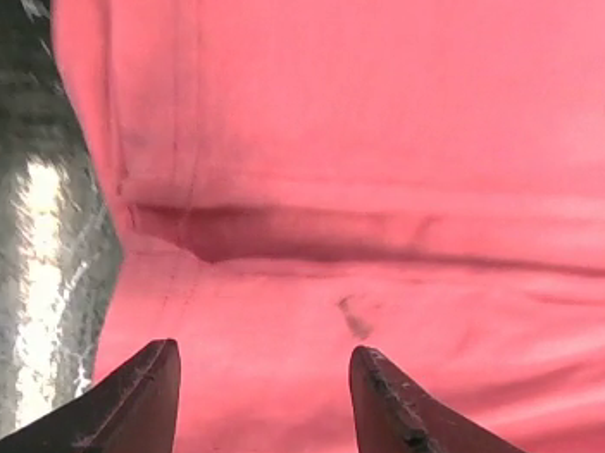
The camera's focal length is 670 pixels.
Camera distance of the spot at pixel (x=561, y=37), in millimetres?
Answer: About 204 millimetres
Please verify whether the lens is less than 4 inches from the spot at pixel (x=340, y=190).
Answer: No
